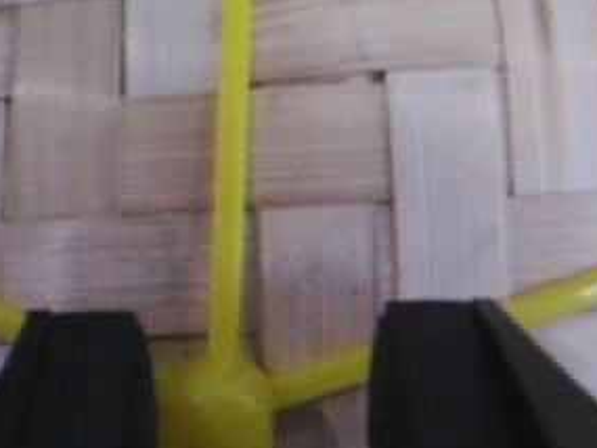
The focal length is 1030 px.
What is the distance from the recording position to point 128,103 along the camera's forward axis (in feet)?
0.453

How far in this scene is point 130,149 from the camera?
0.137m

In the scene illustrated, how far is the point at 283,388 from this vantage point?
13.6 cm

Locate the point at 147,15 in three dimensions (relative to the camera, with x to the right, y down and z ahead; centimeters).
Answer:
(-2.1, -2.9, 13.9)

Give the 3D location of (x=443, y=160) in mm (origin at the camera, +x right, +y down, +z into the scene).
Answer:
(19, -9, 140)

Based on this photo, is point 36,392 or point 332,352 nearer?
point 36,392

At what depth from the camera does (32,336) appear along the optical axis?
10.6 centimetres

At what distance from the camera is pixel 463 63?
142mm

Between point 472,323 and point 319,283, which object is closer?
point 472,323

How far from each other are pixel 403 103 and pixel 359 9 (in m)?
0.014

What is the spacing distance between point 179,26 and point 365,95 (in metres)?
0.027

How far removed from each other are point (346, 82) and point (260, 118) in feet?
0.042

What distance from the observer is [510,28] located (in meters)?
0.143

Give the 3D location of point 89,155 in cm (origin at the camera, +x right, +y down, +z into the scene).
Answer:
(-2.8, -0.9, 13.8)

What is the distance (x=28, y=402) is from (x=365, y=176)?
2.31 inches

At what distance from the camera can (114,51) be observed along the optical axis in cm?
13.9

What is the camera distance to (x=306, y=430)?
13.8cm

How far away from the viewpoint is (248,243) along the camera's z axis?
0.136 meters

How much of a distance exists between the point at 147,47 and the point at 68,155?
1.8 cm

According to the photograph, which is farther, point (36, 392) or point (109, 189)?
point (109, 189)

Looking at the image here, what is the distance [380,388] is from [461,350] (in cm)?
1.1
